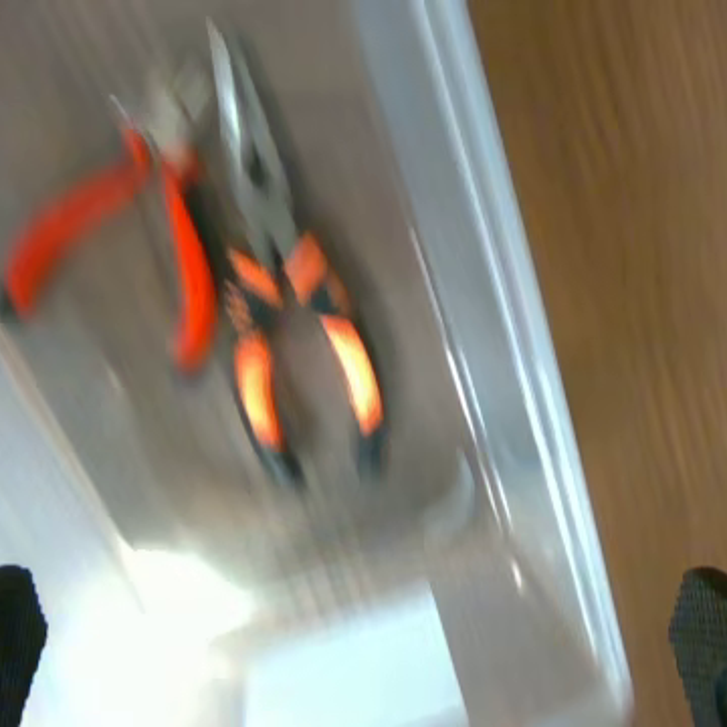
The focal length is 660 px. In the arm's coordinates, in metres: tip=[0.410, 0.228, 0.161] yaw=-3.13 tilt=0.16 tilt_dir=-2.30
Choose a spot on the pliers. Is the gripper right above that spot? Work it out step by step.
Pliers: pixel (285, 255)
Spot straight below the gripper: (308, 319)
Offset right in the picture: about -0.008 m
Offset up in the picture: about 0.024 m
Picture right, in the arm's axes = (cos(yaw), sin(yaw)) = (cos(-3.13), sin(-3.13)) = (-1.000, -0.012)
Picture up, in the arm's axes = (-sin(yaw), cos(yaw)) = (0.012, -1.000)
Move = offset right * picture right + offset up * picture up = -0.008 * (-1.000, -0.012) + 0.024 * (0.012, -1.000) = (0.008, -0.024) m
Goal = tip + move = (0.410, 0.228) + (0.008, -0.024) = (0.418, 0.204) m
Distance to move = sqrt(0.008^2 + (-0.024)^2) = 0.025 m
Lined up (within 0.02 m)? 0.025 >= 0.02, so no
